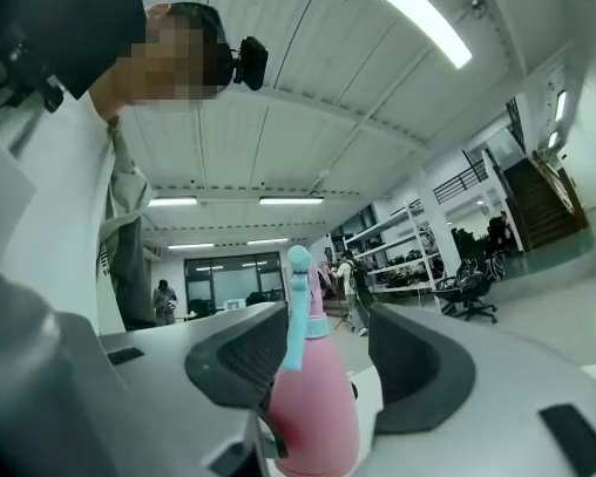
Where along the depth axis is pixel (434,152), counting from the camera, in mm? 2431 mm
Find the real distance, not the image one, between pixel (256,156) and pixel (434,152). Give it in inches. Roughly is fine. 124 in
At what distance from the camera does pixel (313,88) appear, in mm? 1533 mm
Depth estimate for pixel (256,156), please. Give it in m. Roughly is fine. 2.51 m
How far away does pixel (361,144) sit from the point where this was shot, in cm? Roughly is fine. 248 cm
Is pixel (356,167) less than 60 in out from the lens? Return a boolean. False
